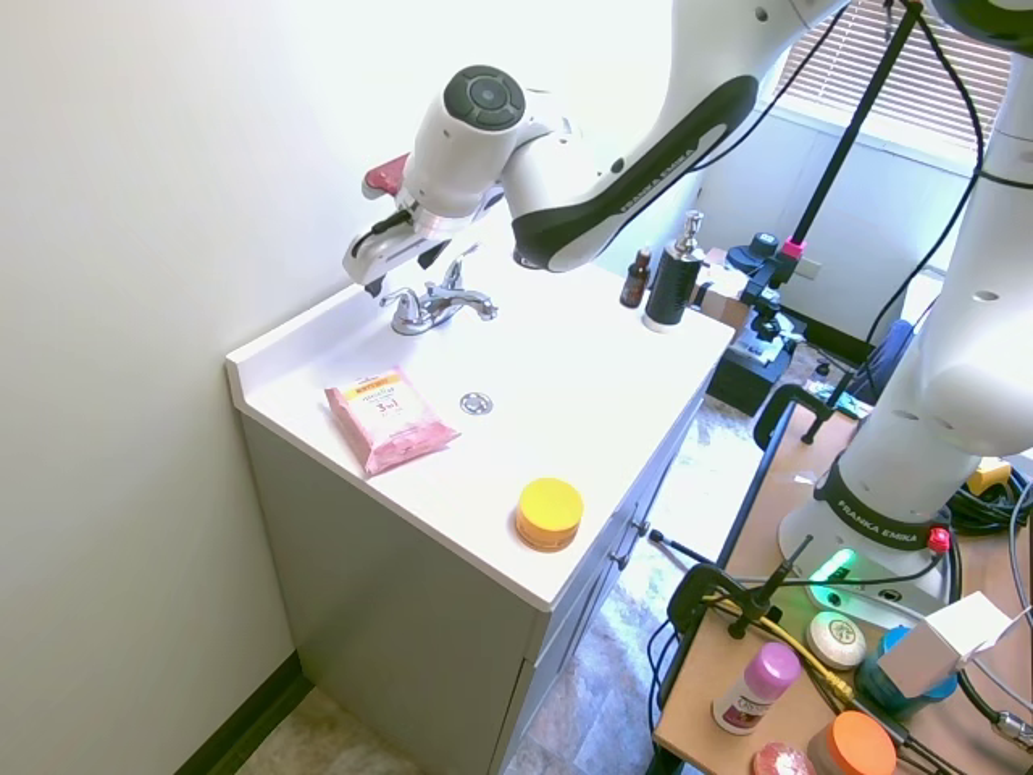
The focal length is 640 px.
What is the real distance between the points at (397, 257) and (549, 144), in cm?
21.3
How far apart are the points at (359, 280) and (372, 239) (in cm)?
6.5
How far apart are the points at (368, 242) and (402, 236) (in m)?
0.041
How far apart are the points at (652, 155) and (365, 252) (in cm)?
31.1
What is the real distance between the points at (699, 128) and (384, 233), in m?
0.322
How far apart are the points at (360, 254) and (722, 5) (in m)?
0.401
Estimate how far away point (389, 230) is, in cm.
66.4
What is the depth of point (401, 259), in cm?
73.0
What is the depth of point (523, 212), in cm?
62.0
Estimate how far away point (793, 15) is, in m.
0.484
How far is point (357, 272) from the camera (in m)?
0.702
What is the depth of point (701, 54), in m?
0.501
